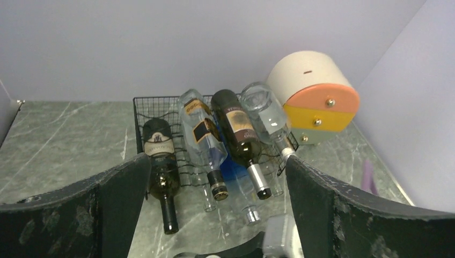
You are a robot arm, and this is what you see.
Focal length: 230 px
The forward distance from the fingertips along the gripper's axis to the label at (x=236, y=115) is 29cm.
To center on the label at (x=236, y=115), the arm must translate right.
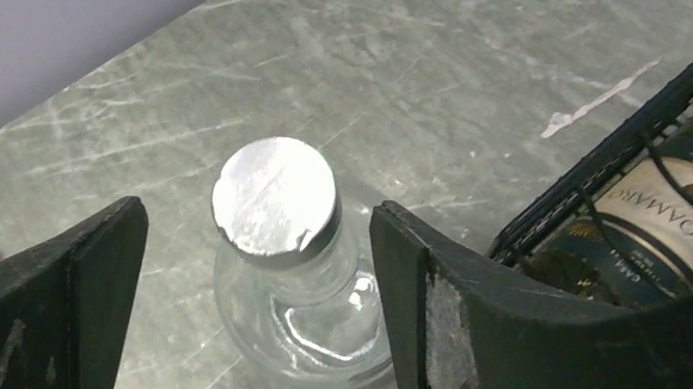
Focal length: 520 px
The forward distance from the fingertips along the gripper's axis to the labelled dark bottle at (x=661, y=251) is 4cm.
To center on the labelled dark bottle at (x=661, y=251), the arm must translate right.
